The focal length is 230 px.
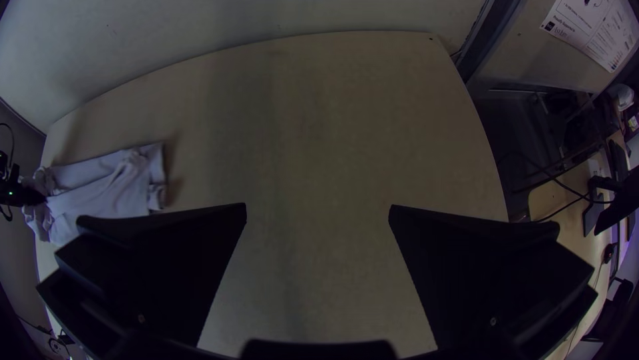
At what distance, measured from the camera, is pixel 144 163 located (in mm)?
284

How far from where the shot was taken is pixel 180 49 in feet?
1.164

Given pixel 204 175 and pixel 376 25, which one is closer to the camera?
pixel 204 175

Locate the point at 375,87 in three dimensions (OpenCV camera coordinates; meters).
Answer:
(0.084, -0.095, 0.323)

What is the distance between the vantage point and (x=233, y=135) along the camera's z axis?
0.985ft

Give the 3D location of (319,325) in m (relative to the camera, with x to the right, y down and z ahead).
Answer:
(0.002, 0.201, 0.211)

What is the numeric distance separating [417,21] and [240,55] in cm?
33.6

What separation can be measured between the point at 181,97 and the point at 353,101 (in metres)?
0.281

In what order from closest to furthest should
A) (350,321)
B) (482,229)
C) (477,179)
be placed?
(482,229)
(350,321)
(477,179)

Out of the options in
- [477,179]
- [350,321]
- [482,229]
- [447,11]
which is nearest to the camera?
[482,229]

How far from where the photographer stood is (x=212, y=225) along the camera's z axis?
0.246ft

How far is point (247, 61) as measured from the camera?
1.148 feet

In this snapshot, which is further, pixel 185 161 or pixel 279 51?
pixel 279 51

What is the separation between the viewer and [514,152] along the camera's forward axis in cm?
118.3

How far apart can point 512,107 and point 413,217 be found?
1.982 m

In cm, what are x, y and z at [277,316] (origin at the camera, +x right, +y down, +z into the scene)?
(-4.8, 19.3, 21.5)

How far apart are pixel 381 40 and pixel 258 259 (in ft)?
1.280

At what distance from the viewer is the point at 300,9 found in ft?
1.086

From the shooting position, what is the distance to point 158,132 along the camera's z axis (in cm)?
30.7

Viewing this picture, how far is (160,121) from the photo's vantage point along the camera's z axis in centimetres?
31.4

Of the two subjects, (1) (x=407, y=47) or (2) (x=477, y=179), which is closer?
(2) (x=477, y=179)

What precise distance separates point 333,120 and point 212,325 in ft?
1.054

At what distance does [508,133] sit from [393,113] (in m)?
1.585
